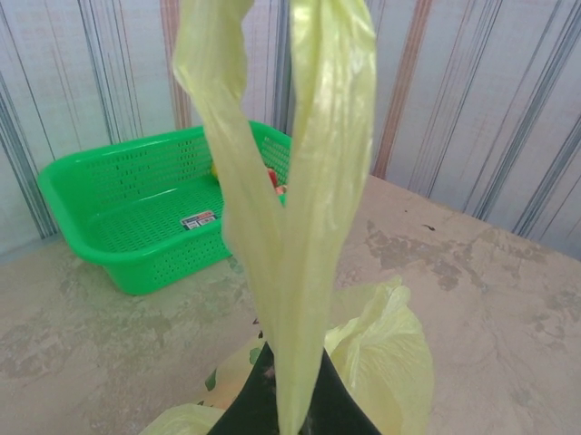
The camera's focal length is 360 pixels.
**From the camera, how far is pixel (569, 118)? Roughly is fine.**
Around 549 millimeters.

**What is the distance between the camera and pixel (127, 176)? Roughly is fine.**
Around 565 millimeters.

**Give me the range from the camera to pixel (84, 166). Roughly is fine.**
Around 516 millimeters.

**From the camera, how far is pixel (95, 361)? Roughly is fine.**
Around 363 millimeters.

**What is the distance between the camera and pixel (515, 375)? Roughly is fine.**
Around 388 millimeters.

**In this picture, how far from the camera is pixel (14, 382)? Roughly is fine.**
Around 340 millimeters.

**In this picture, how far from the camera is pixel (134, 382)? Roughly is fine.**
Around 349 millimeters.

